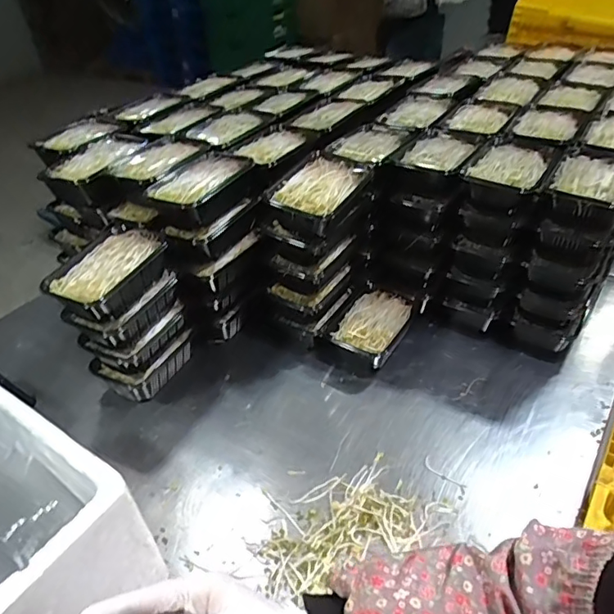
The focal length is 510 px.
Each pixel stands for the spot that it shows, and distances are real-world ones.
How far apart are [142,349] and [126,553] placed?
0.359 metres

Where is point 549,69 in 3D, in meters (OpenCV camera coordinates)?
(0.574, -0.561, 1.214)

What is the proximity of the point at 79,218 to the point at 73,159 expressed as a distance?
0.406 ft

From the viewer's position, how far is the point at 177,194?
2.690 ft

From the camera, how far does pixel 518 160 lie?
853 mm

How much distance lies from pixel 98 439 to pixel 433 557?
61.4 centimetres

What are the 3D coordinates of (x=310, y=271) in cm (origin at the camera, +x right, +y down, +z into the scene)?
(0.6, -6.1, 88.1)

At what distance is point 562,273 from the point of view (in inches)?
32.96

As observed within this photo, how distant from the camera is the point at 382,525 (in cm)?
69.1

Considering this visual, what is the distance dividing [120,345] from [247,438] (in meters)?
0.249

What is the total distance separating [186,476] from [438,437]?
39.5 centimetres

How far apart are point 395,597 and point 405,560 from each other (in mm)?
39

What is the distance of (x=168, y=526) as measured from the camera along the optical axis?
71.2cm

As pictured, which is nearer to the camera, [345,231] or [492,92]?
[345,231]

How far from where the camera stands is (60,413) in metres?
0.885

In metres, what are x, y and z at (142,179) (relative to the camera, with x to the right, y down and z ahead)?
(-0.272, -0.211, 0.849)

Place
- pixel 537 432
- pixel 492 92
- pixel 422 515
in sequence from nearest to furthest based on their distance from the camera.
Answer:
1. pixel 422 515
2. pixel 537 432
3. pixel 492 92

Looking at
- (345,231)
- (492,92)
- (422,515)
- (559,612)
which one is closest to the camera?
(559,612)

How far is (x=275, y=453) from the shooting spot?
31.52 inches

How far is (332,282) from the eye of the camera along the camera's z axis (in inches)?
36.36

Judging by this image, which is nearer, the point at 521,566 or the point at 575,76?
the point at 521,566

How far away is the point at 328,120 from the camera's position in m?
1.010

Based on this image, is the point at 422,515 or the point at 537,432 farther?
the point at 537,432
